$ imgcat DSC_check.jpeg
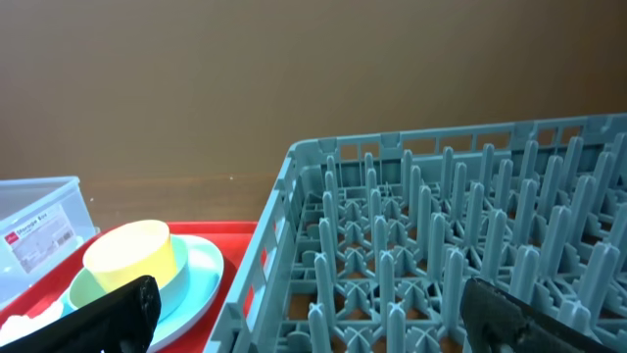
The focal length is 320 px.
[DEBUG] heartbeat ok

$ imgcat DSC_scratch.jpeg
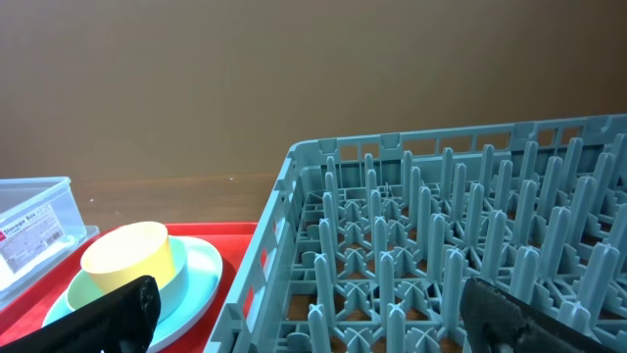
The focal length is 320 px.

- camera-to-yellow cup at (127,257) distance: 285 mm
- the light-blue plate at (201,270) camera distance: 369 mm
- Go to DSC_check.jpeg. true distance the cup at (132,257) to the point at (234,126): 385 mm
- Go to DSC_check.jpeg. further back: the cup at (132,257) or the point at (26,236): the point at (26,236)
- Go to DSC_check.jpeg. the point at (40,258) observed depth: 413 mm
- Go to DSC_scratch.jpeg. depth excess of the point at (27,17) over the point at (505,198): 212 mm
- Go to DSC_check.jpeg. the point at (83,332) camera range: 64 mm
